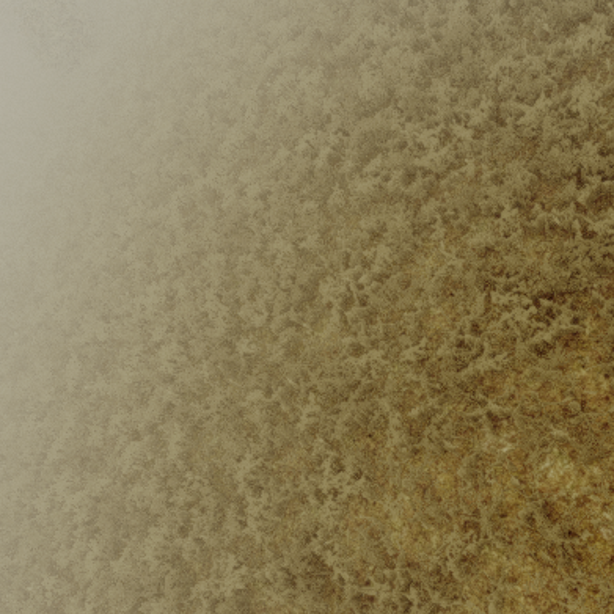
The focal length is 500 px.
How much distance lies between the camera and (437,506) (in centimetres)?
685

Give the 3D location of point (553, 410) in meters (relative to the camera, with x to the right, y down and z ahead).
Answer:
(3.11, 1.29, 6.57)

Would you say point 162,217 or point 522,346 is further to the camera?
point 162,217

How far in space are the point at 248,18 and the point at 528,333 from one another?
41.5 feet

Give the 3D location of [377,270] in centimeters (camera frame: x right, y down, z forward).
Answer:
(119, -64, 856)

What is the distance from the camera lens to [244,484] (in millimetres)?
8129

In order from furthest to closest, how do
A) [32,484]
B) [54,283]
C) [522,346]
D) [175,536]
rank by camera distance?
[54,283] → [32,484] → [175,536] → [522,346]

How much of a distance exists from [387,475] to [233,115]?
369 inches

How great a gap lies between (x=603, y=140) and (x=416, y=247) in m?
3.13

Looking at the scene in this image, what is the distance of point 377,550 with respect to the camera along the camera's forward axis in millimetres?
6994

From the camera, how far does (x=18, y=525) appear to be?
1101 centimetres

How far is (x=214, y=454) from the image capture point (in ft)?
30.2

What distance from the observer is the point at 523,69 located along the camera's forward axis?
8.59m

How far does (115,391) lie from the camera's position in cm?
1122

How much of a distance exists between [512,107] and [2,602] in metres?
13.9

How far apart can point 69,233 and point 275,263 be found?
25.1 feet

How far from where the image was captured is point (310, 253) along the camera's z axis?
9.72 m

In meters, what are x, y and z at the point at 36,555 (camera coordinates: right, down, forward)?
(-5.53, 5.02, 10.50)

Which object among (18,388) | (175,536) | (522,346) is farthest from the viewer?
(18,388)

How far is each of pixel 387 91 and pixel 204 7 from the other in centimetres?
894

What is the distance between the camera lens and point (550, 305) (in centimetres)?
684

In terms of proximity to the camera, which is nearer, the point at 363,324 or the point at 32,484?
the point at 363,324

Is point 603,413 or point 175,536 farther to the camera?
point 175,536
